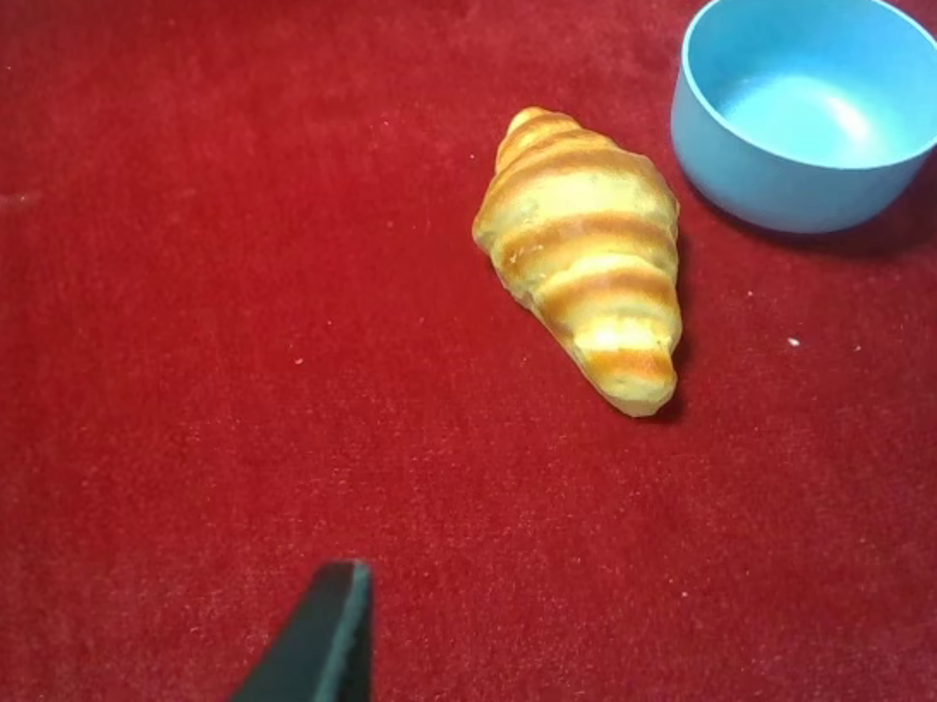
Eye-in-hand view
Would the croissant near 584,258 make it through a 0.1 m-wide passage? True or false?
True.
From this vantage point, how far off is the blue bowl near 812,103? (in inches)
18.1 in from the camera.
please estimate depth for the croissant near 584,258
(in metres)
Looks like 0.378 m.
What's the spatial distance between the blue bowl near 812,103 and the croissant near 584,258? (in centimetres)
Around 15.6 cm, point to point.
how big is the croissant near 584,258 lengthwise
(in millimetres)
About 108 mm.
